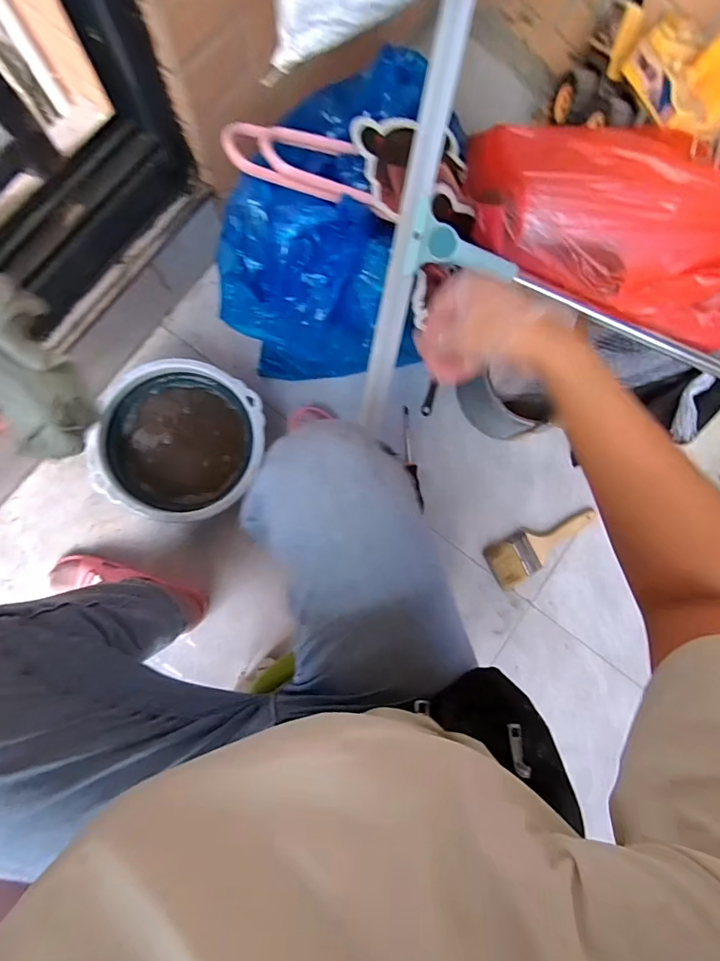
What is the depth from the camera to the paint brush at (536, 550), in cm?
80.0
